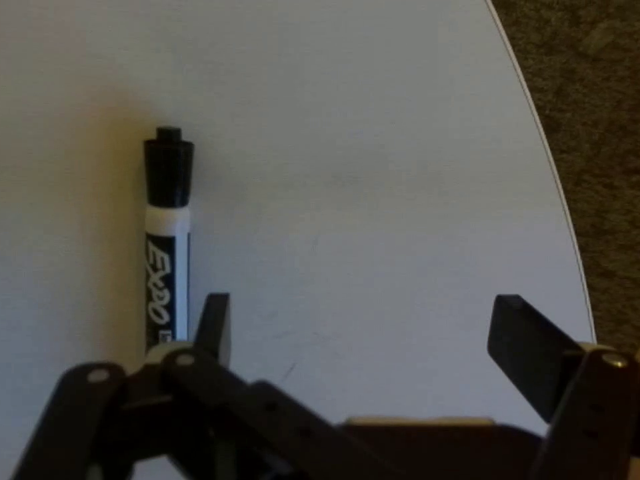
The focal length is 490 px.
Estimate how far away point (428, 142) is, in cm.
20.1
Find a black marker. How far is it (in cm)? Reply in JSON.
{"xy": [168, 152], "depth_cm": 17.4}
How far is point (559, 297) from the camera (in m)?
0.239
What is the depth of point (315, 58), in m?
0.183
